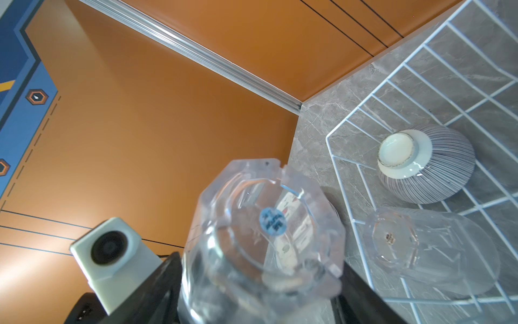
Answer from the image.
* **the striped bowl at pixel (429, 165) lateral displacement from the jaws:** 23.3 centimetres to the right.
* **the striped bowl at pixel (429, 165) offset from fingertips along pointing direction:** 14.2 centimetres.
